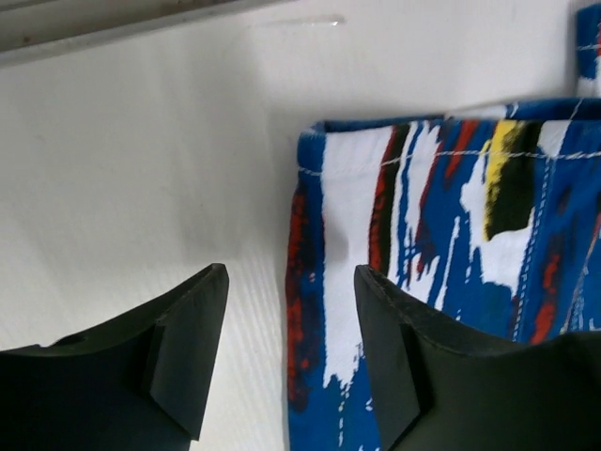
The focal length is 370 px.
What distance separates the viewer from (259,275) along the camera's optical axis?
0.165 m

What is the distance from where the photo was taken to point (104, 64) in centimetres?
12.8

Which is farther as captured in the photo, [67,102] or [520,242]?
[520,242]

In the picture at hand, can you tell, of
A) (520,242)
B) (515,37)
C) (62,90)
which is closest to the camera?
(62,90)

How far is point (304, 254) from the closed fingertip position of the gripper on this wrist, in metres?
0.015

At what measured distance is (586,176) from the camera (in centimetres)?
17.2

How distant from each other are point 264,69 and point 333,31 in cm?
3.0

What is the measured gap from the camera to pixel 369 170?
15.4 cm

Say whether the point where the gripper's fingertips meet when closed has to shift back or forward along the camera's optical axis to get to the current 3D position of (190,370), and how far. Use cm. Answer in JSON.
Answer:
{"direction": "back", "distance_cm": 4.7}

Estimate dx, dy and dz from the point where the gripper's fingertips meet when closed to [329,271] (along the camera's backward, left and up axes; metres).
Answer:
(-0.016, -0.018, -0.002)

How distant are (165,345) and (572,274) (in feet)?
0.669

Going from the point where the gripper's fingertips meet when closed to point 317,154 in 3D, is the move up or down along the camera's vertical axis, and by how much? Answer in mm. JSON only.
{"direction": "up", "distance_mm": 47}

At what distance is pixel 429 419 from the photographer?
0.066m

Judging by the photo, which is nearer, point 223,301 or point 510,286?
point 223,301

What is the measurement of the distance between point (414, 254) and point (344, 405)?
9.0 centimetres

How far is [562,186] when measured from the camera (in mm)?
173

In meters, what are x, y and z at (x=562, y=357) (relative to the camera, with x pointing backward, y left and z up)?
(-0.035, -0.025, -0.012)

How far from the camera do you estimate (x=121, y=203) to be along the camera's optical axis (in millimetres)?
145

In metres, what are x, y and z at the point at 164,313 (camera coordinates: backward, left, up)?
(-0.093, 0.035, -0.021)

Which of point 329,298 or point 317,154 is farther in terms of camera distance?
point 329,298

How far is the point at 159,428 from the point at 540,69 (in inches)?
7.51

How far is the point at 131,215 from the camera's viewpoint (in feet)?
0.482

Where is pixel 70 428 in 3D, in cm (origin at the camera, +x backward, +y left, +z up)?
(-5.6, 3.6, -3.1)

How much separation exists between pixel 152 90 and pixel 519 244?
179mm

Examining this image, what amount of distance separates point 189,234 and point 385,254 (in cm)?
8.7

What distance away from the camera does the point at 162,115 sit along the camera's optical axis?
137 millimetres

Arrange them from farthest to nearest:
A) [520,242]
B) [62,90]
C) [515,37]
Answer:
[520,242], [515,37], [62,90]
